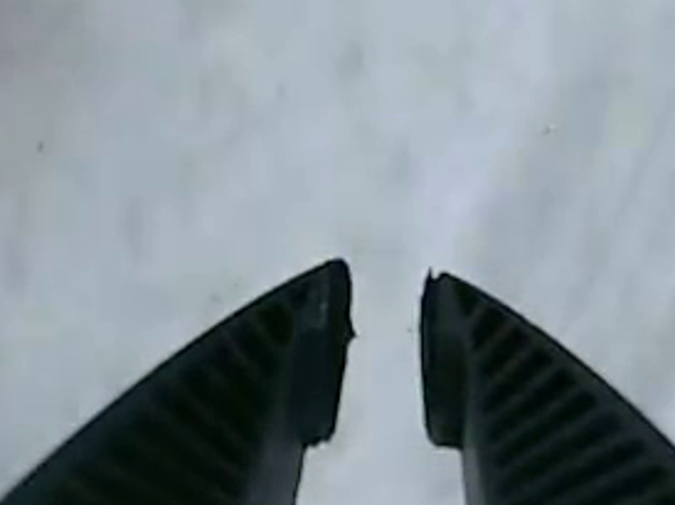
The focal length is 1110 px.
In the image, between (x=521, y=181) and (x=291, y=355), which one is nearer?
(x=291, y=355)

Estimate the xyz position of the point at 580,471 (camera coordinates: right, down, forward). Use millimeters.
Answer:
(22, 20, 101)

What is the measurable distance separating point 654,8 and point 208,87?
9.3 centimetres

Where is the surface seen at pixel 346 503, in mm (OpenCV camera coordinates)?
(2, 49, 223)

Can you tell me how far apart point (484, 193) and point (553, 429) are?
11.9cm

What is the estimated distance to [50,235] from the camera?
21.5 cm

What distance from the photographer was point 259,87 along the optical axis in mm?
217

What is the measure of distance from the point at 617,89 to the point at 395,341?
0.225 ft

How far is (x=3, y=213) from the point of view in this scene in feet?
0.700

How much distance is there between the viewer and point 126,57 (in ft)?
0.701

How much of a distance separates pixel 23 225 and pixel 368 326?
0.223ft

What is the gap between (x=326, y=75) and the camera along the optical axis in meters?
0.218

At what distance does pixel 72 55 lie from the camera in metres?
0.213

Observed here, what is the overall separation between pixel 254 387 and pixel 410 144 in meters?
0.111

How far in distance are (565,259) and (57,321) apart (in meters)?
0.100

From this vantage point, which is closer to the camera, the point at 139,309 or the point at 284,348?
the point at 284,348

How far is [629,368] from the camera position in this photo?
0.227m

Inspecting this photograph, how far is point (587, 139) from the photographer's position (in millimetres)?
223

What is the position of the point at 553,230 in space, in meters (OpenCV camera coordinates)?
(0.044, -0.004, 0.224)

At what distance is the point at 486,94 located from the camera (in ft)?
0.725
